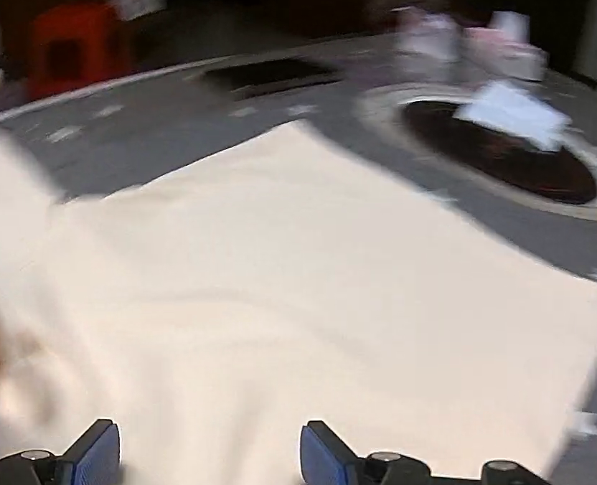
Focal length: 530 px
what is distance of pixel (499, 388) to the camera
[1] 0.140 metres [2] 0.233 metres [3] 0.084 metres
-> [2]
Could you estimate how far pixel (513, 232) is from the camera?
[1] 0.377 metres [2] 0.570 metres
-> [1]
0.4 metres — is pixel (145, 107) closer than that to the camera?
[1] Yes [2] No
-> [2]
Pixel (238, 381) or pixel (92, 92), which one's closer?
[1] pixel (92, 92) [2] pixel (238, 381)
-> [2]
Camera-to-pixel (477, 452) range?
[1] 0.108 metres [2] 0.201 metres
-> [2]
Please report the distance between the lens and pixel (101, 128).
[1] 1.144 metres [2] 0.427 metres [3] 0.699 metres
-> [2]
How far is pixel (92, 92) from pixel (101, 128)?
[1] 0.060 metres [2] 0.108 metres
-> [2]
